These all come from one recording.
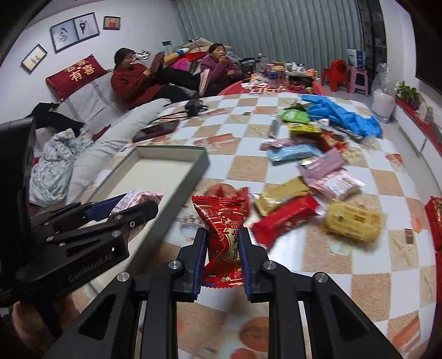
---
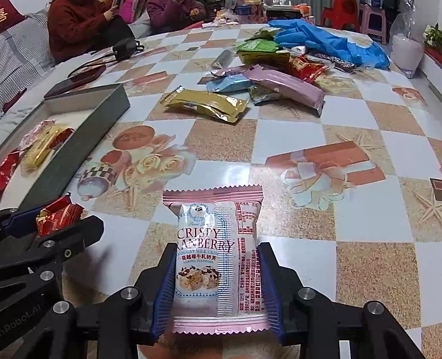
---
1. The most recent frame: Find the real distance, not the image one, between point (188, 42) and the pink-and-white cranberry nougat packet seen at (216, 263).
approximately 49.7 cm
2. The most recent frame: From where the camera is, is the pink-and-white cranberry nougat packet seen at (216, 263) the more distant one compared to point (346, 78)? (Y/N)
N
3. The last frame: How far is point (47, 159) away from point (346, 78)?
approximately 41.7 cm
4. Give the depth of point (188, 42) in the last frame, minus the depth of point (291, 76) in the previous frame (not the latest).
-37.4 cm
